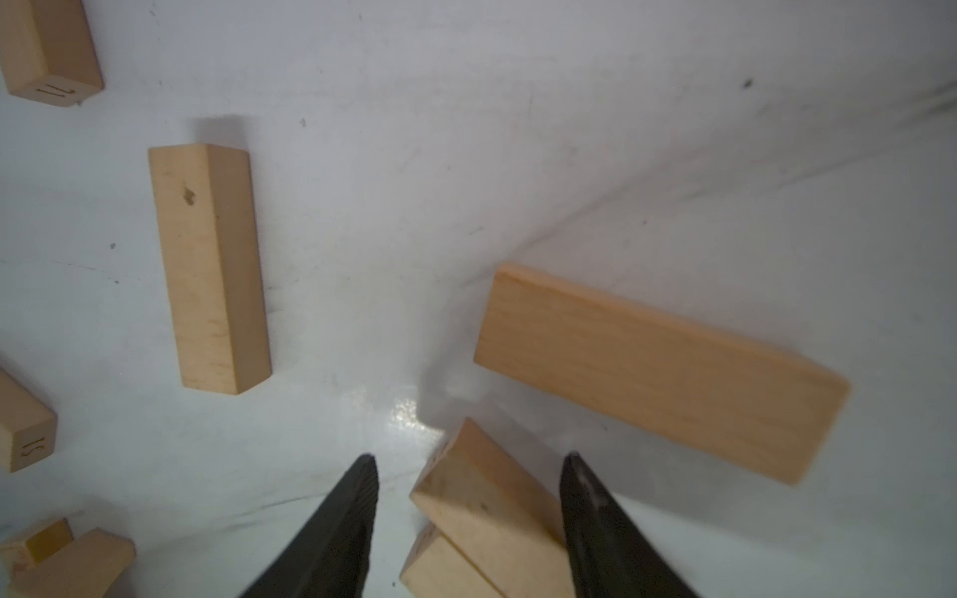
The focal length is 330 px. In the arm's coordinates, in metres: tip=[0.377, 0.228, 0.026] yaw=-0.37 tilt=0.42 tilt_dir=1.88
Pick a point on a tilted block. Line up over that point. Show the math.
Tilted block: at (486, 502)
Going straight down, the gripper lands at: (463, 473)
Gap right in the picture ~ 0.006 m
Gap up in the picture ~ -0.007 m
Picture right, in the arm's axes = (cos(yaw), sin(yaw)) = (cos(-0.37), sin(-0.37)) = (0.932, -0.362)
Picture up, in the arm's axes = (-sin(yaw), cos(yaw)) = (0.362, 0.932)
Move = gap right * picture right + gap up * picture up = 0.006 * (0.932, -0.362) + (-0.007) * (0.362, 0.932) = (0.003, -0.009) m
Target = tip + move = (0.377, 0.228) + (0.003, -0.009) = (0.380, 0.219) m
Length of the move = sqrt(0.003**2 + (-0.009)**2) = 0.009 m
Already lined up (within 0.02 m)? 0.009 < 0.02, so yes
